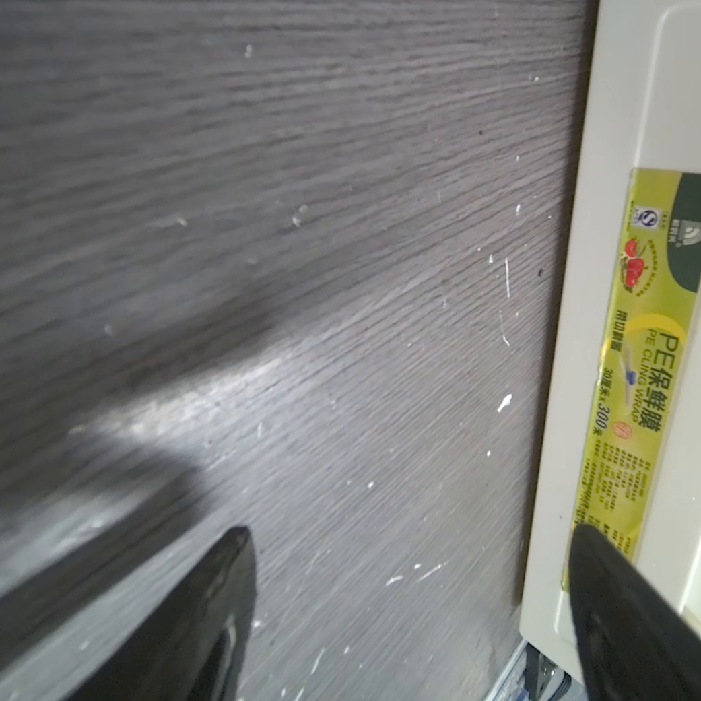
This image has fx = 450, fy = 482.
* **move to the yellow label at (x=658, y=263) in tool frame:** right: 9 centimetres, up: 3 centimetres, forward: 8 centimetres
